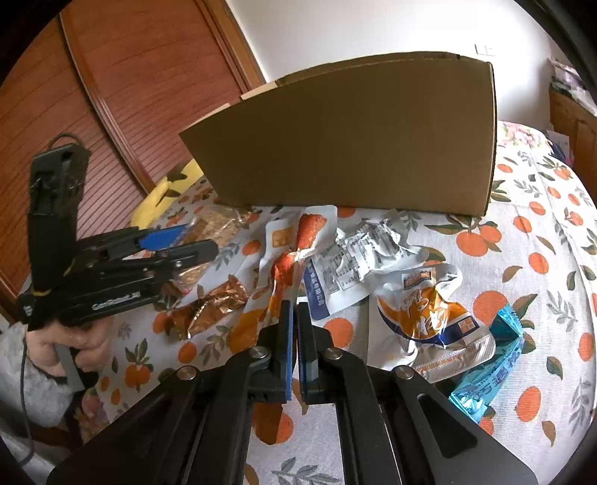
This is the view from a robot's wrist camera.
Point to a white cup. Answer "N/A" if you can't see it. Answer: N/A
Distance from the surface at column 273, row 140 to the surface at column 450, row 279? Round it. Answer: Somewhere around 17 cm.
